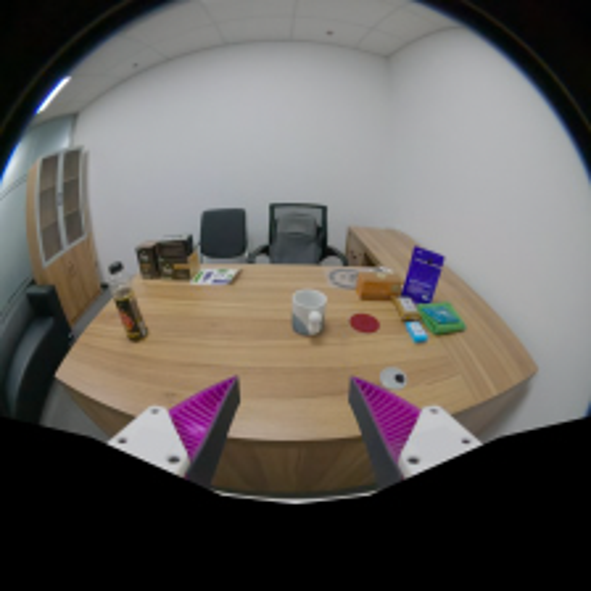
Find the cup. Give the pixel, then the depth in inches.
[310, 312], 22 in
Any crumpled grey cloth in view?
no
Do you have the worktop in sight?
yes
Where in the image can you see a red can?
The camera can't see the red can from here.
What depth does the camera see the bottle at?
19 in
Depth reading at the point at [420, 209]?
55 in
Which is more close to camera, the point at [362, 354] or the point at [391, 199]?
the point at [362, 354]
